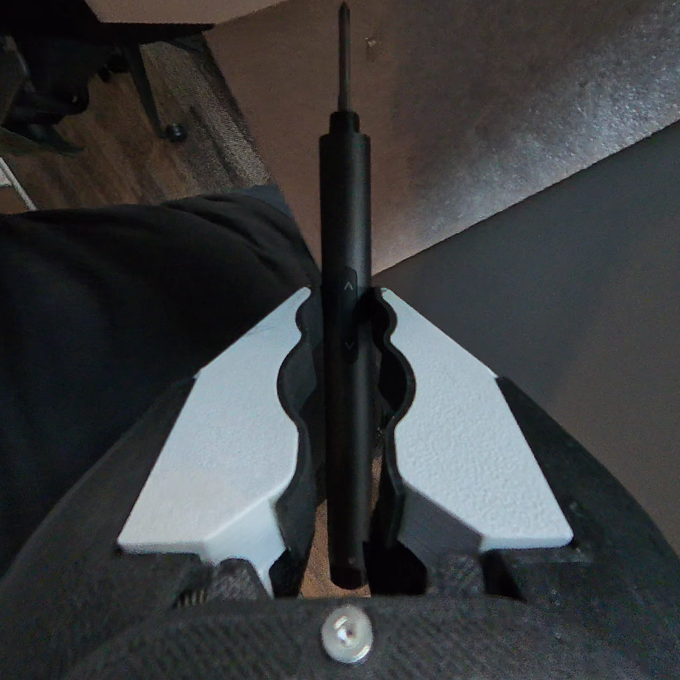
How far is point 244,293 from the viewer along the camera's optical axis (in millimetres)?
308

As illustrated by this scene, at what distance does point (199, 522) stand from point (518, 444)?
5.5 centimetres

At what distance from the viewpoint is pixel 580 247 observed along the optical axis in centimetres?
14.7

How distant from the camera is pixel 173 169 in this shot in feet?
5.545

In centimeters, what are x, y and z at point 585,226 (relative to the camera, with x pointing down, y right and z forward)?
(-3.9, 8.4, 14.4)

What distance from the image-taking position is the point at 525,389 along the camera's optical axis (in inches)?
6.87

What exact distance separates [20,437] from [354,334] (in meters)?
0.162

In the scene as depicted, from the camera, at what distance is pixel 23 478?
7.66 inches

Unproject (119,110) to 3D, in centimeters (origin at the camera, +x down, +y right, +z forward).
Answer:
(-90.8, -85.8, 172.4)

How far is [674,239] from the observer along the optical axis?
132mm

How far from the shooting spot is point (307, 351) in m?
0.110

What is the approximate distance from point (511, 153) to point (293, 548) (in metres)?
0.139

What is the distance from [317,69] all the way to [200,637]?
0.613 ft

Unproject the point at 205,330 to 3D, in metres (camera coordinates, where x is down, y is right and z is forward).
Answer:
(-0.007, -0.082, 0.274)

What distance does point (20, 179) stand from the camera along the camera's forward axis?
2.298 meters

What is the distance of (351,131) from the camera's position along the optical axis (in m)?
0.131
